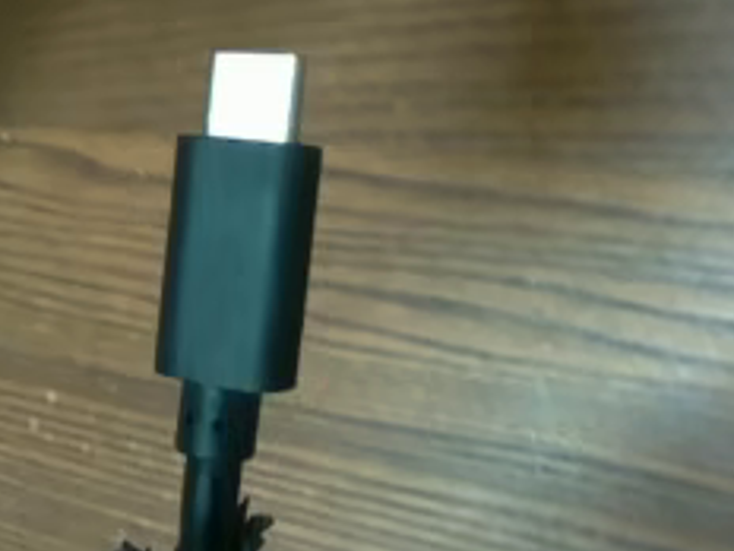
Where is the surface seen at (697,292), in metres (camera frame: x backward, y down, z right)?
(-0.258, 0.004, 0.077)

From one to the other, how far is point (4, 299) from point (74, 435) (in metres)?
0.052

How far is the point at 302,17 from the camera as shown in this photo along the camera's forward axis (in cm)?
30.0

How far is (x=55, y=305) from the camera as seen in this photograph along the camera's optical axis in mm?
317

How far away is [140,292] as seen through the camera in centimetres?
30.7

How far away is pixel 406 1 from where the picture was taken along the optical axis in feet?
0.950

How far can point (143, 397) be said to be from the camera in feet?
0.994

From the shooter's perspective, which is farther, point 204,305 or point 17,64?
point 17,64

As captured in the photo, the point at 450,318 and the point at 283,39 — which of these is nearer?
the point at 450,318

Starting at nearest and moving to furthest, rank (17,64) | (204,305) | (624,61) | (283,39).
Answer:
(204,305), (624,61), (283,39), (17,64)

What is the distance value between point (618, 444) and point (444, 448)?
0.043 metres

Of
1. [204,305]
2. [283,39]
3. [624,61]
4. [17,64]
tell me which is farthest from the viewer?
[17,64]

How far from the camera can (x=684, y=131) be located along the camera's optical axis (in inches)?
10.35

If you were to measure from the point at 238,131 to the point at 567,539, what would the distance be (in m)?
0.201

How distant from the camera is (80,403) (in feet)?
1.016

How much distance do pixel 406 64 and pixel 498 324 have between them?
76mm

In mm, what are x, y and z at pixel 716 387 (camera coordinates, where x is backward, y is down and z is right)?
(-255, 26, 80)

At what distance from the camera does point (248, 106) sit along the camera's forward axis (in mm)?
85

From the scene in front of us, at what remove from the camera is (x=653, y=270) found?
0.859 feet

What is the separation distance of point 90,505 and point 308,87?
0.462ft

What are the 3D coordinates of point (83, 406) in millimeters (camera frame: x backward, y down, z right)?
(-309, 40, -87)

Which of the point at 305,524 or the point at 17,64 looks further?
the point at 17,64

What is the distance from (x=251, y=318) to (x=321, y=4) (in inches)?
9.05
